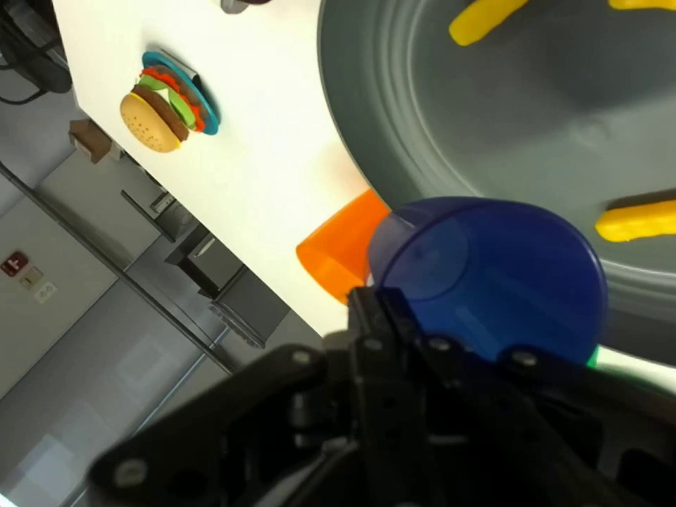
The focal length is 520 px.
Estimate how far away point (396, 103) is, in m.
0.29
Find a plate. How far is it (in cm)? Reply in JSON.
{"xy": [559, 117], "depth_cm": 23.3}
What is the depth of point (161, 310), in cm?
314.7
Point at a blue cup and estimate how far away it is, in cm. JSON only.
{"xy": [493, 268], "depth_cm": 20.3}
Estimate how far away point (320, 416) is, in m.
0.12
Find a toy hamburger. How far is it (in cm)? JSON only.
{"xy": [165, 108], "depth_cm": 46.5}
